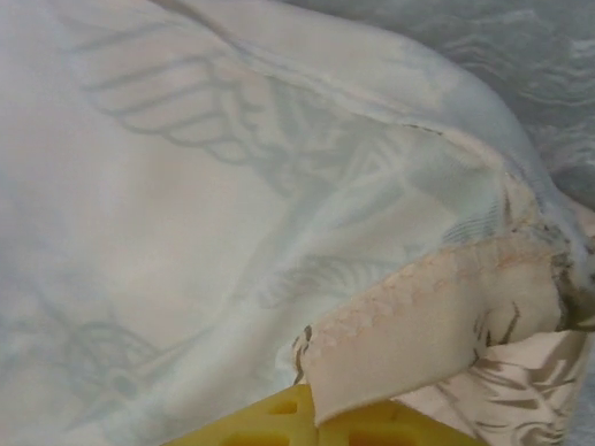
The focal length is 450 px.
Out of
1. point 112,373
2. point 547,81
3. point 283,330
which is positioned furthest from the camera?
point 112,373

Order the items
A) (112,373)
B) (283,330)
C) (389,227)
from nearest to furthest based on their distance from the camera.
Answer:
(389,227)
(283,330)
(112,373)

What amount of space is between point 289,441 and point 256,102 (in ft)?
0.304

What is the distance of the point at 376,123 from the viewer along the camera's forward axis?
0.119m

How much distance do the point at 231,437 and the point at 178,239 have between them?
10.1 centimetres

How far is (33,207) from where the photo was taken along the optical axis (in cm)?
18.5

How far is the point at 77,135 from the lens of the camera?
0.529ft

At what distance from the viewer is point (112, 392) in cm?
21.5

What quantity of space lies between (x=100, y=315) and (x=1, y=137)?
0.264 feet

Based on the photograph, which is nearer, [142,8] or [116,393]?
[142,8]

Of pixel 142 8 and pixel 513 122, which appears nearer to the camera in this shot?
pixel 513 122

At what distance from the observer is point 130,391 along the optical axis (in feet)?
0.685

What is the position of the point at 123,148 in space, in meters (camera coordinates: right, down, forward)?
(-0.059, -0.025, 0.155)

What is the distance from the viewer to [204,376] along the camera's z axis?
0.595 ft

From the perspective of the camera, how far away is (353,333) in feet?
0.244

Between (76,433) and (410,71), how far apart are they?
25.0 centimetres

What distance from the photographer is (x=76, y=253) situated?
0.186 m

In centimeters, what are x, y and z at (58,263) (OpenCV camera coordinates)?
(-10.1, 1.7, 19.2)

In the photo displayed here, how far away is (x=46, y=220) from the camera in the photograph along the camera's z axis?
7.27 inches

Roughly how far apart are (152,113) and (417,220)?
8.9cm

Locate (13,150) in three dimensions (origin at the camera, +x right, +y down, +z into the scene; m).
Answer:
(-0.109, -0.028, 0.177)

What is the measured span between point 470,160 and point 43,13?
0.137m

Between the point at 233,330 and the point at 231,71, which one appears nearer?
the point at 231,71
